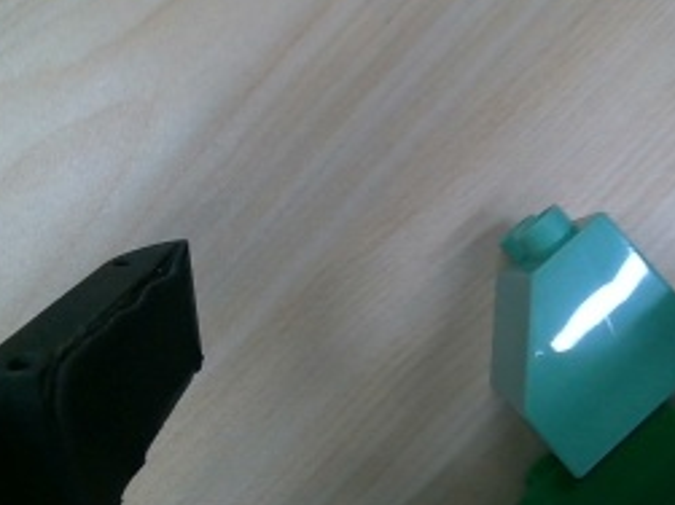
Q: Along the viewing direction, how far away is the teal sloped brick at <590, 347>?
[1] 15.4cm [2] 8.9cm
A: 2
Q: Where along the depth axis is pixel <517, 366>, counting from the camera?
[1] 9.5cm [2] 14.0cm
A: 1
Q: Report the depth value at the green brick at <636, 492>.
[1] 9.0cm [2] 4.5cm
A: 1
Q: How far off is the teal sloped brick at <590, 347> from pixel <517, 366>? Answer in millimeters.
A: 12mm
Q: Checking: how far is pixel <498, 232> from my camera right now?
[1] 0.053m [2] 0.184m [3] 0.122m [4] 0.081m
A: 3
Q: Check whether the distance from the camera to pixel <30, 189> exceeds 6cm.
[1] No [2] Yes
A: 2
